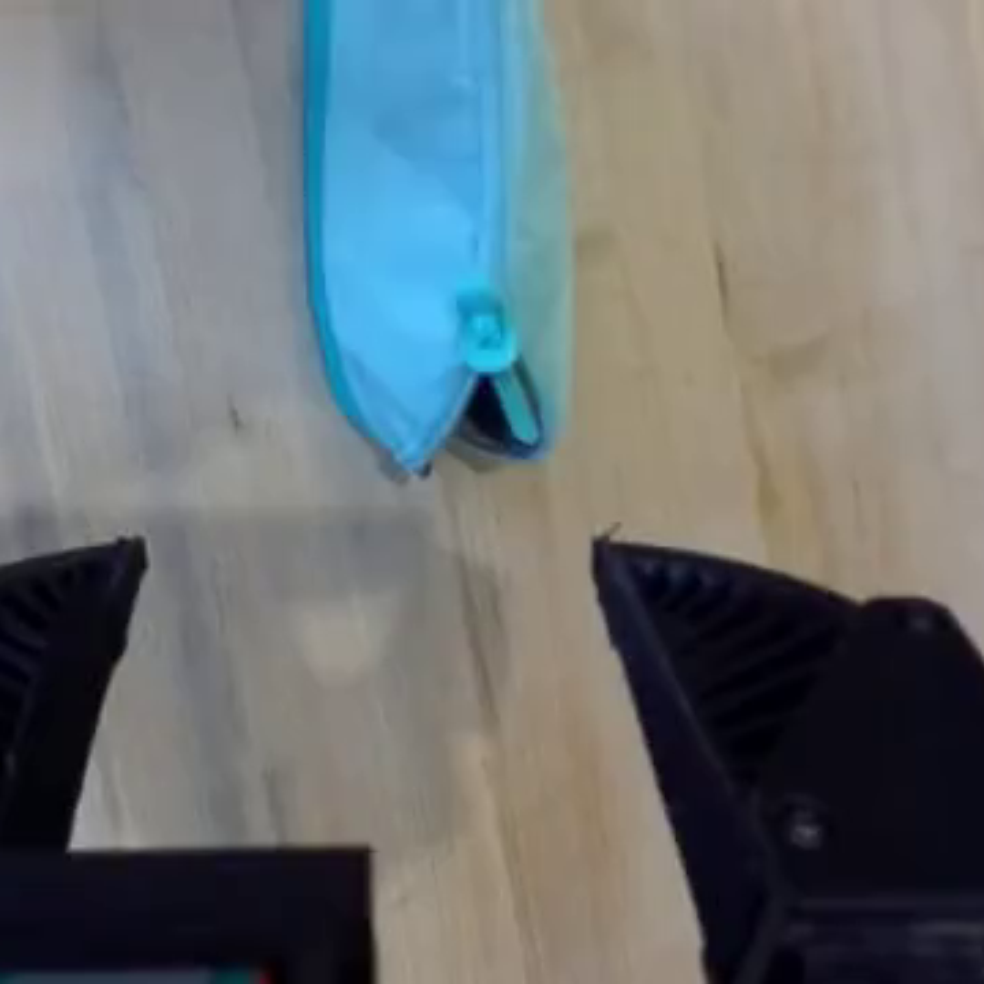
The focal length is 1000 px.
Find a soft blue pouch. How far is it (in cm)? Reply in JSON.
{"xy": [435, 151], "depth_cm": 31.7}
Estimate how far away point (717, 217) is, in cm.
41.8
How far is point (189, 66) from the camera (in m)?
0.37
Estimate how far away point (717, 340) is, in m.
0.42
